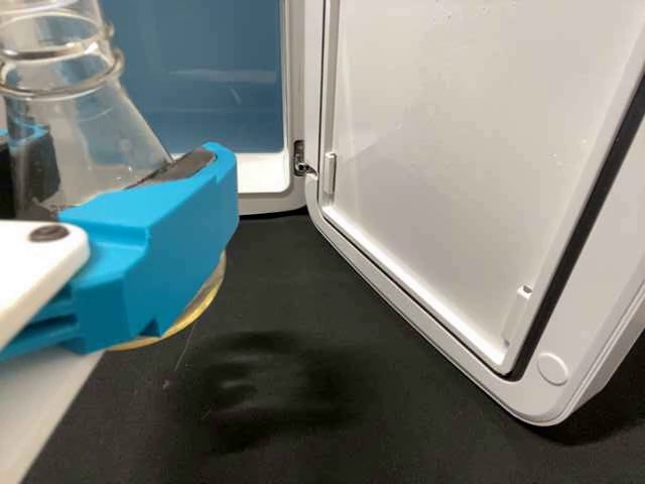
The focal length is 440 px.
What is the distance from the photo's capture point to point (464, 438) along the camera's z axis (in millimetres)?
247

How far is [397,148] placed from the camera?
0.277 metres

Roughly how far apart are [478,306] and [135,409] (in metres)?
0.208

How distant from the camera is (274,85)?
554 mm

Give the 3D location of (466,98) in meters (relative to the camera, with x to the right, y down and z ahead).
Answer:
(0.074, -0.072, 0.220)

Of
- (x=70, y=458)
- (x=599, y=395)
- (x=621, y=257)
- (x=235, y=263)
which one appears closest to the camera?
(x=621, y=257)

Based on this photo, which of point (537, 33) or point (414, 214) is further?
point (414, 214)

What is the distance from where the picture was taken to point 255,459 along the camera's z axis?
0.774ft

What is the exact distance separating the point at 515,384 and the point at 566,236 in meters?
0.093

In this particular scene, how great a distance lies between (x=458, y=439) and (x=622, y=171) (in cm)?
16.3

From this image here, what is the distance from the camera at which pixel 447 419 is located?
0.256m

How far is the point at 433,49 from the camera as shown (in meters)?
0.230

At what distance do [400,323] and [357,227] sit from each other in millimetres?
81

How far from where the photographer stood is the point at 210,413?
257mm

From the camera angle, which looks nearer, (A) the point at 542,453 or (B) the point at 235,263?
(A) the point at 542,453

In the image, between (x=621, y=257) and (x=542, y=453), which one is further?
(x=542, y=453)

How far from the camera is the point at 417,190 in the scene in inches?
10.67

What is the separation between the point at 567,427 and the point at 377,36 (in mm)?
253

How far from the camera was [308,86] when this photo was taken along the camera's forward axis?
34.7cm

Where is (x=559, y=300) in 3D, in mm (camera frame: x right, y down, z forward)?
(110, 26, 202)

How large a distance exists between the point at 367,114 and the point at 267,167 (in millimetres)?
175

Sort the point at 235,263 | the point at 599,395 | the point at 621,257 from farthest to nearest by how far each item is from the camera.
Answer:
the point at 235,263, the point at 599,395, the point at 621,257

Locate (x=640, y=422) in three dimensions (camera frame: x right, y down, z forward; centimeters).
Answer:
(18.6, 10.4, 25.6)
